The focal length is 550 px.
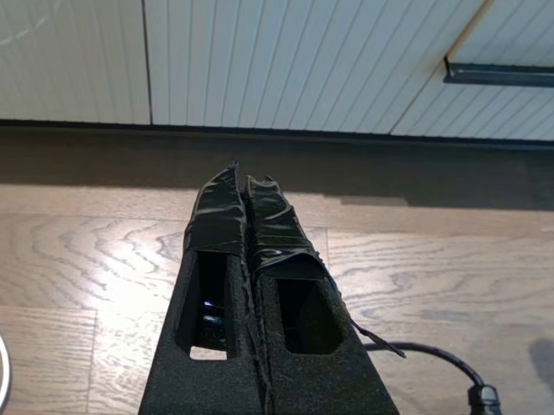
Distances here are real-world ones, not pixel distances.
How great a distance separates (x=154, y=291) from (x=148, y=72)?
0.994ft

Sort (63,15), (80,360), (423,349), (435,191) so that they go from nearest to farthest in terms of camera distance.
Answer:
(63,15) < (80,360) < (423,349) < (435,191)

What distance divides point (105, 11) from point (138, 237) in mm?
350

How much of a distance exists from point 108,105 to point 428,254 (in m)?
0.49

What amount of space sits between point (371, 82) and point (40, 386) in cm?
54.0

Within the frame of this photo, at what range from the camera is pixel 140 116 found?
66.3 cm

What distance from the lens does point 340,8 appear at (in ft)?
1.67

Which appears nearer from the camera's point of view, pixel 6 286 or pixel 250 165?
pixel 6 286

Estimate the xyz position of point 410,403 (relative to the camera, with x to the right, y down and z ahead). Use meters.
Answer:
(0.170, 0.255, 0.738)

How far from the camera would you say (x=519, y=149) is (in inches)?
35.88

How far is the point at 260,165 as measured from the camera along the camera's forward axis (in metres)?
0.83

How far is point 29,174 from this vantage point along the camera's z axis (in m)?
0.75

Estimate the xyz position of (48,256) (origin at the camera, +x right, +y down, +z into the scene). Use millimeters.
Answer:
(-315, 68, 716)

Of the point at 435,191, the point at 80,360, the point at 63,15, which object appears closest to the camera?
the point at 63,15

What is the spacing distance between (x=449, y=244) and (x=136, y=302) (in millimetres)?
453

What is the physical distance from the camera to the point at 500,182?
0.88 metres

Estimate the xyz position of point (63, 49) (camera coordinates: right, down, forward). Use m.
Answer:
(-0.216, -0.160, 0.529)

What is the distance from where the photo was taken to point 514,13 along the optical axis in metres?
0.52

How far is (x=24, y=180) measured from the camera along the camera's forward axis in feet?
2.46

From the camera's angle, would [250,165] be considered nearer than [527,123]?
No

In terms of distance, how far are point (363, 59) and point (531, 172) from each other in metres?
0.44

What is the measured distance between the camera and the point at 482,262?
2.721ft

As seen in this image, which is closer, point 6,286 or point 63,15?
point 63,15
